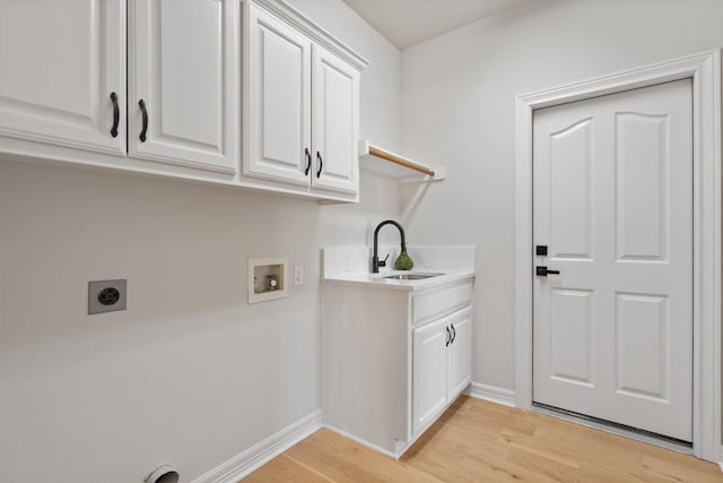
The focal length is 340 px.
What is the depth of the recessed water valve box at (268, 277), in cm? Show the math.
Endpoints: (267, 257), (267, 301)
Real size: about 22.6 cm
Size in the image = 301 - 257 = 44 px
Depth = focal length * real size / size in the image = 340 * 22.6 / 44 = 174.6 cm
